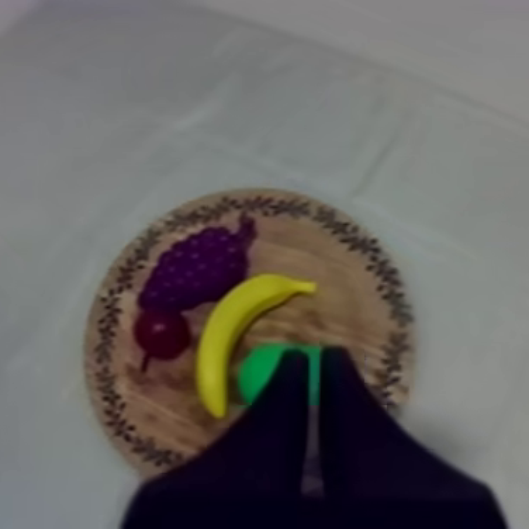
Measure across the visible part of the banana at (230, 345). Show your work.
Actual size ≈ 12.3 cm
Edges: (198, 390), (280, 276)
Size in the image = √((280 - 198)² + (390 - 276)²) = 140 px
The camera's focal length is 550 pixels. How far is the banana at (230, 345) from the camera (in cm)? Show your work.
Depth = focal length · actual size / size in the image = 550 · 12.3 / 140 = 48.3 cm
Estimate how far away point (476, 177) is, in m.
0.56
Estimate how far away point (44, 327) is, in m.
0.49
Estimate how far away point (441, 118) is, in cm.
60.3
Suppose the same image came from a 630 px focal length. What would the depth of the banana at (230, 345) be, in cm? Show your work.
Depth = focal length · actual size / size in the image = 630 · 12.3 / 140 = 55.4 cm
